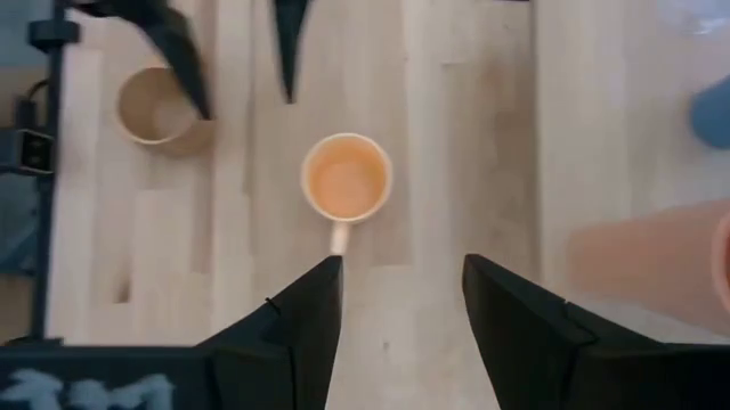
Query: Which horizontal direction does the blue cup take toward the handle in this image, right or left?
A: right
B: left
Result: B
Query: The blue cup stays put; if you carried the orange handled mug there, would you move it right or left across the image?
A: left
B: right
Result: B
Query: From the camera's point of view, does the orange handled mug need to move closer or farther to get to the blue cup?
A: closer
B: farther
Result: A
